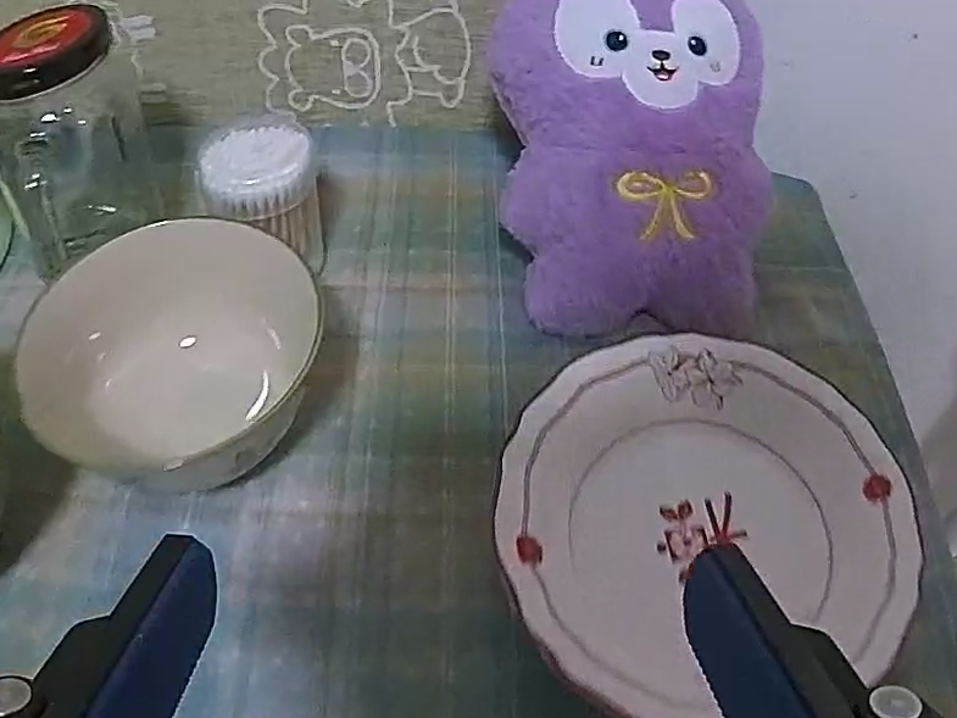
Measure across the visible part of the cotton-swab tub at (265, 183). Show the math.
Actual size ≈ 5.6 cm
Opposite edges: (196, 198), (315, 186)
Size in the image = √((315 − 196)² + (198 − 186)²) = 120 px
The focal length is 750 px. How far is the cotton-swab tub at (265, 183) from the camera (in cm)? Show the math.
Depth = focal length × actual size / size in the image = 750 × 5.6 / 120 = 35.0 cm
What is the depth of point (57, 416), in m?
0.254
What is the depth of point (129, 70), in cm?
41.8
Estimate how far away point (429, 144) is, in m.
0.439
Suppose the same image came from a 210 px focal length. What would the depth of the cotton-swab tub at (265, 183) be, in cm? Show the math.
Depth = focal length × actual size / size in the image = 210 × 5.6 / 120 = 9.8 cm
